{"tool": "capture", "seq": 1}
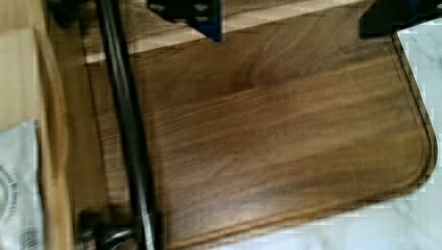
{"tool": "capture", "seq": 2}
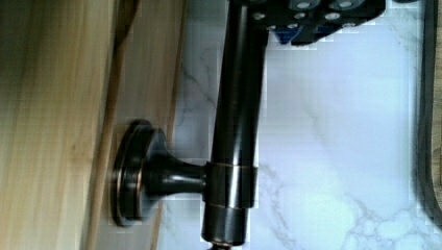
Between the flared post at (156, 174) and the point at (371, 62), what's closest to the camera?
The flared post at (156, 174) is closest.

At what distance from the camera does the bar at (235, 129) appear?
The depth is 4.9 inches.

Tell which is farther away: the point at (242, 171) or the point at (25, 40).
The point at (242, 171).

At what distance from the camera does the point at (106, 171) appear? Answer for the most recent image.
I'd say 4.2 inches.

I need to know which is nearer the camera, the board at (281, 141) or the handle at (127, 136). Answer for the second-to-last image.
Going with the handle.

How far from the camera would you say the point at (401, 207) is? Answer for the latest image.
About 8.5 inches from the camera.

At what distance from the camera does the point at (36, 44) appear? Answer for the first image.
The depth is 10.5 inches.

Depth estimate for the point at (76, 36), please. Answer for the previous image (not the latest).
It's 13.9 inches away.

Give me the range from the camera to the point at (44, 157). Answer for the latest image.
About 4.0 inches from the camera.

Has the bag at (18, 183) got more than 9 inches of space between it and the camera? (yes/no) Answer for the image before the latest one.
yes

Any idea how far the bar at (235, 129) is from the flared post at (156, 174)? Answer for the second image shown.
I'd say 1.4 inches.

